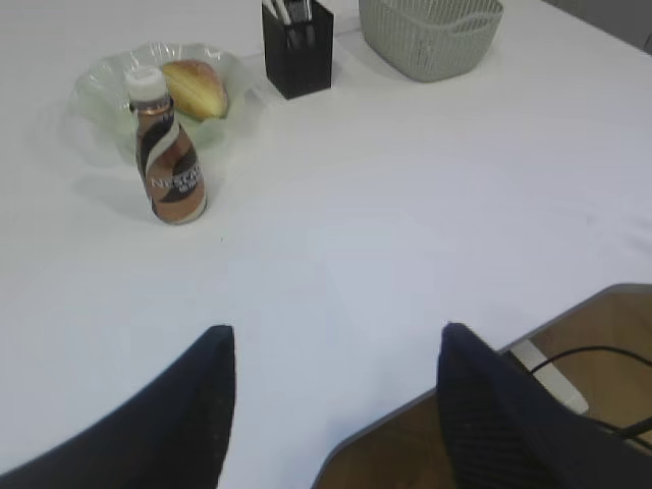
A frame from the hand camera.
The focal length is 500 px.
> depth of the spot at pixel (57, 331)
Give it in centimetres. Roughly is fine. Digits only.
43
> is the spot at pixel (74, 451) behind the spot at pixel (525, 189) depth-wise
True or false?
False.
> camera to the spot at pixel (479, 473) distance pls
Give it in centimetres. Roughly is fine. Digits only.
9
